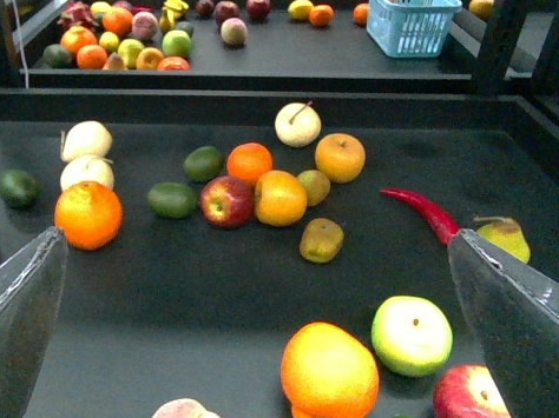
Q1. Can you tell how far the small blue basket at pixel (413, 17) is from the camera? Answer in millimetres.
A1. 1406 mm.

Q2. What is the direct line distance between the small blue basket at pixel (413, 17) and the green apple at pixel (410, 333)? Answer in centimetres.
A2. 113.4 cm.

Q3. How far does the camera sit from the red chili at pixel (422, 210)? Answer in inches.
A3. 30.3 in.

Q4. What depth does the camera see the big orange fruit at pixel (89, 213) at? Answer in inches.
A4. 26.1 in.

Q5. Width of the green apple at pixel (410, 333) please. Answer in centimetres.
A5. 8.8 cm.

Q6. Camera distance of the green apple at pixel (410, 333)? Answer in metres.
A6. 0.512 m.

